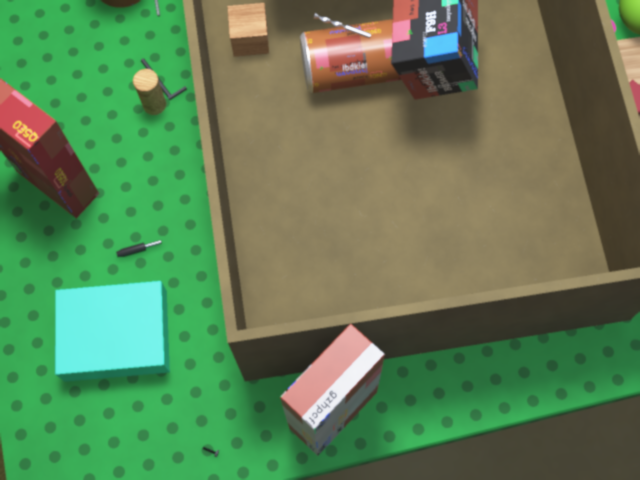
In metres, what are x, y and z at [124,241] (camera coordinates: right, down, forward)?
(-0.208, 0.002, 1.073)

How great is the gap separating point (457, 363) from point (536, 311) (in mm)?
125

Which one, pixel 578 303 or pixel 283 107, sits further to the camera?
pixel 283 107

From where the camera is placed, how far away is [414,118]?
1.11 metres

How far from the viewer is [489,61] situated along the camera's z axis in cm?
113.3

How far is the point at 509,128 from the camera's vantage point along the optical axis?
43.53 inches

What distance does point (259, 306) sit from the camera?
104.4 cm

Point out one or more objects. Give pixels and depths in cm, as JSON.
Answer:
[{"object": "cube", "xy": [248, 29], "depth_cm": 110.5}, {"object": "box", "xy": [111, 331], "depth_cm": 100.2}]

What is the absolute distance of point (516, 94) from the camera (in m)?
1.12

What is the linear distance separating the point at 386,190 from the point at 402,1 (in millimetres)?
201

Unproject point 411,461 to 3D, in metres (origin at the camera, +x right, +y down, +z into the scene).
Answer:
(0.169, 0.408, 1.857)

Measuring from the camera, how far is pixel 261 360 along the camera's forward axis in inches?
37.15

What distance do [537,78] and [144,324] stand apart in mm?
509

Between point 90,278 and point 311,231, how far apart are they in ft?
0.78

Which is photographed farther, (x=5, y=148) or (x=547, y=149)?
(x=547, y=149)

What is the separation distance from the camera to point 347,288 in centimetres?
104.9

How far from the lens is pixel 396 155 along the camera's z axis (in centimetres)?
109.7

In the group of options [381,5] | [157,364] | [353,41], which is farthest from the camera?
[381,5]
